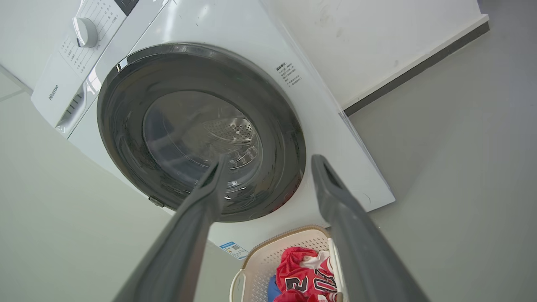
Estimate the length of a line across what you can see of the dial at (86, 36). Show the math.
Physical size: about 5.3 cm
Edges: (82, 18), (89, 47)
Size in pixels = sqrt((89 - 82)^2 + (47 - 18)^2) = 30 px
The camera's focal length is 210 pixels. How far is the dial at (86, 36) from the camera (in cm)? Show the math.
Distance from the camera = focal length * physical size / size in pixels = 210 * 5.3 / 30 = 37.1 cm
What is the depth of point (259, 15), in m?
0.346
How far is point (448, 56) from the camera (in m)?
0.866
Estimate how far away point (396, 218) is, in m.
0.570
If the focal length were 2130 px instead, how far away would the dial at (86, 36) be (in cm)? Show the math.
Distance from the camera = focal length * physical size / size in pixels = 2130 * 5.3 / 30 = 376.3 cm
